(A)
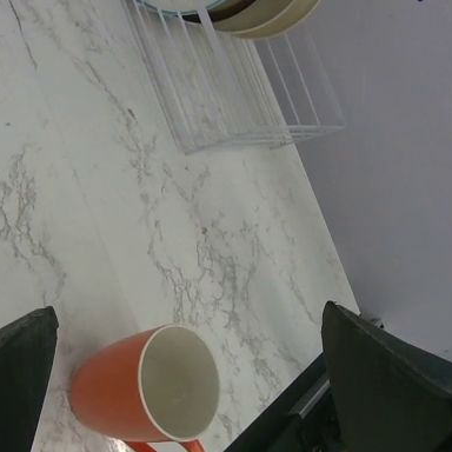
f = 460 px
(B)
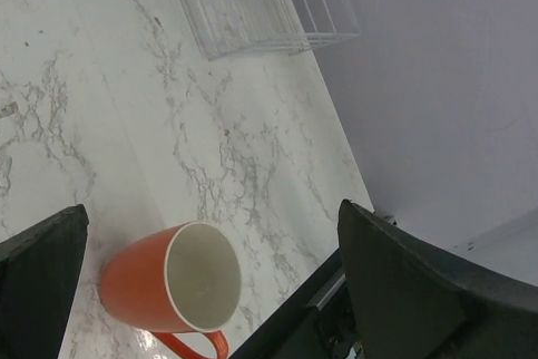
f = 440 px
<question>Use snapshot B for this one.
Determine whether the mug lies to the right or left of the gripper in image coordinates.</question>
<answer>left</answer>
